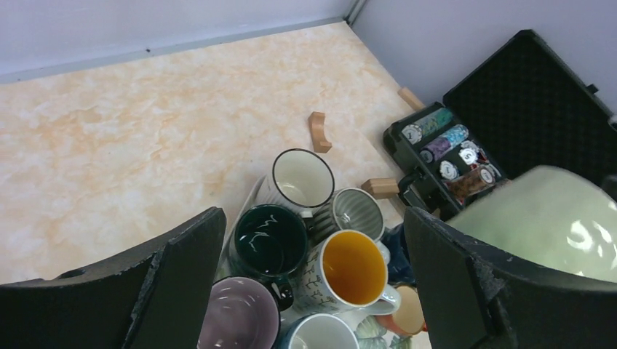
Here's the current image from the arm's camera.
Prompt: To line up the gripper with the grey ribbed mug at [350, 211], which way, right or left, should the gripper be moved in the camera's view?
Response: right

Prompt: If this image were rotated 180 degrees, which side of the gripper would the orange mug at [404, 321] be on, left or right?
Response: left

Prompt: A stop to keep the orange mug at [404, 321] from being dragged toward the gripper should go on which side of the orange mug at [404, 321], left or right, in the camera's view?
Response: left

